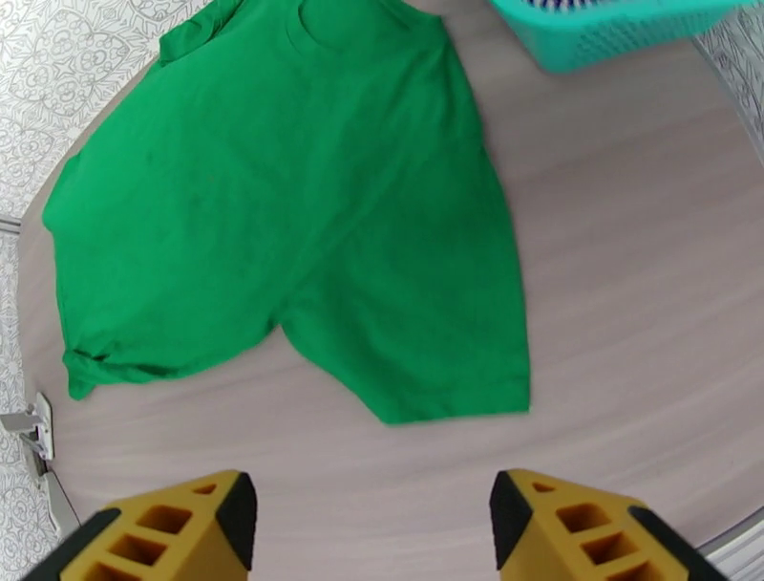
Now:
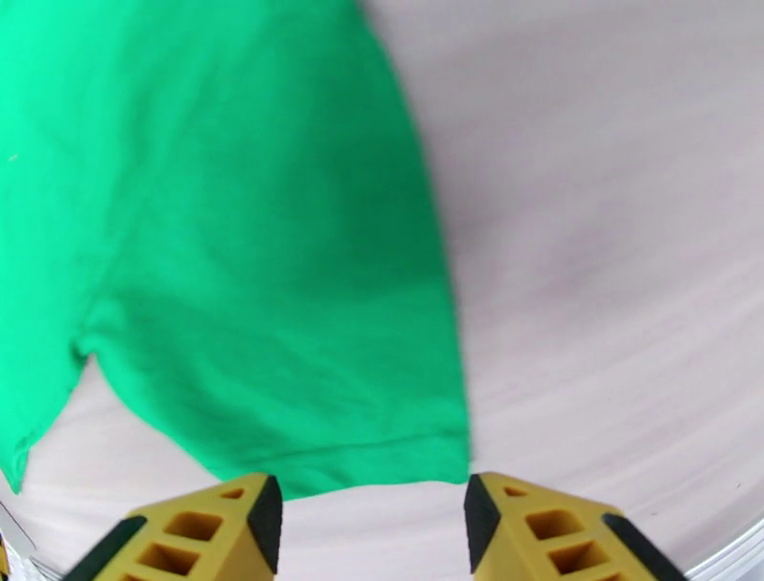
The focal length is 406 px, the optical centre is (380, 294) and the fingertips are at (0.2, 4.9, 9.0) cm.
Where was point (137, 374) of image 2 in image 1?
[325, 333]
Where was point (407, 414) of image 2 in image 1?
[495, 365]
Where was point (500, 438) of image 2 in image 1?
[549, 388]
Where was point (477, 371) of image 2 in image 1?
[536, 340]
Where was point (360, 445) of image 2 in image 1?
[463, 386]
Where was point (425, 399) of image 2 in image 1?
[507, 355]
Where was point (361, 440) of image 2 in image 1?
[465, 382]
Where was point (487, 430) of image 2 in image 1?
[541, 382]
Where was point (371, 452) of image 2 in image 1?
[469, 392]
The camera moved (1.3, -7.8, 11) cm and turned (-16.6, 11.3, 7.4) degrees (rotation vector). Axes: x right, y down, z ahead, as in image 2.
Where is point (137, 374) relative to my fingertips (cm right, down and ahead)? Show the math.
In image 1: (325, 333)
Lens distortion: too large to triangulate
Depth ≈ 15.0 cm
Right of the camera ≈ -10.7 cm
Down from the camera ≈ 3.5 cm
From the fingertips = (right, down, depth) - fingertips = (-10.7, 3.5, 15.0) - (0.2, 4.9, 9.0) = (-10.9, -1.4, 6.0) cm
Would the fingertips close on that exact spot? no
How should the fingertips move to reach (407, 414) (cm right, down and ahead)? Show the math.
In image 1: (495, 365)
Lens distortion: small
Without the rotation = (495, 365) rotated by (16.6, -11.3, -7.4) degrees = (412, 236)
Disparity in y = 236 - 414 = -178 px
Pixels from centre = 236 - 294 = -58 px
Depth = (focal length · move down - pixels from centre · move ahead) / disparity = (406 · (-7.8) - (-58) · 11) / (-178) = (-3166.8 - (-638)) / (-178) = -2528.8 / (-178) = 14.2 cm
Right of the camera = (x - centre x) · depth / focal length = (407 - 380) · 14.2 / 406 = 0.9 cm
Down from the camera = (y - centre y) · depth / focal length = (414 - 294) · 14.2 / 406 = 4.2 cm
From the fingertips = (right, down, depth) - fingertips = (0.9, 4.2, 14.2) - (0.2, 4.9, 9.0) = (0.7, -0.7, 5.2) cm
Would the fingertips close on that exact spot? no
